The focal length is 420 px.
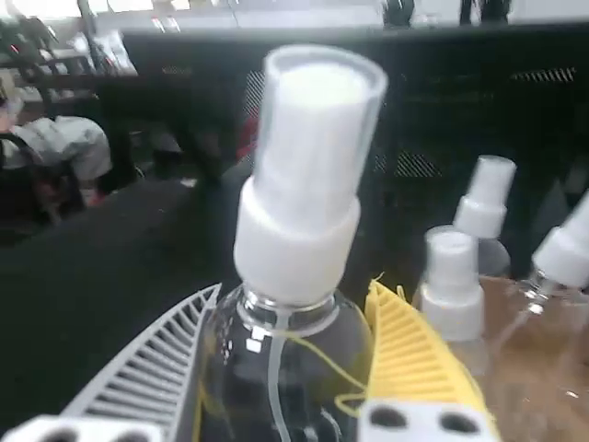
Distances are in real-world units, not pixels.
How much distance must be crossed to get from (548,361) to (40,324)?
384 mm

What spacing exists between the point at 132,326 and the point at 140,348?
279 mm

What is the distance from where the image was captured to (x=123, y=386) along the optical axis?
8.3cm

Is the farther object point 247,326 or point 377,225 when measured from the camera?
point 377,225

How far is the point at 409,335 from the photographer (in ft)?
0.327

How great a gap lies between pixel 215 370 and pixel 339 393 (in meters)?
0.028

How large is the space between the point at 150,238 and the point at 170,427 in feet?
1.392

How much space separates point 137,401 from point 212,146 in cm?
48.2

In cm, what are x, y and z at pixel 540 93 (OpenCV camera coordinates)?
(19.9, -9.5, 32.6)

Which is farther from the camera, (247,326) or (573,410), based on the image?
(573,410)

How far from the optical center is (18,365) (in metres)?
0.319

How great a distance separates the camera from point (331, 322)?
0.307ft

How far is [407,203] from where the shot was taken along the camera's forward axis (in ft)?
1.529

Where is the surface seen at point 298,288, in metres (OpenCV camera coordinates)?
(0.003, 0.015, 0.086)

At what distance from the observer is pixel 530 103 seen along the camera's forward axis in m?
0.339

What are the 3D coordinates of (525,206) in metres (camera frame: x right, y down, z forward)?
(0.247, -0.009, 0.430)

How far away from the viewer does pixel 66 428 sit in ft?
0.226

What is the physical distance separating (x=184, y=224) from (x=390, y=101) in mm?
280

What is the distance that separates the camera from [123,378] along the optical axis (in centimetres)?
8.6

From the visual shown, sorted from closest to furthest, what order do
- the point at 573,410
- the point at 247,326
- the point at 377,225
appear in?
the point at 247,326 < the point at 573,410 < the point at 377,225

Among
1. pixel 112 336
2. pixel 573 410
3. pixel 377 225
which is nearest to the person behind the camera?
pixel 573 410

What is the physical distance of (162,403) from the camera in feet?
0.269

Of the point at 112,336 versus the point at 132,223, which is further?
the point at 132,223
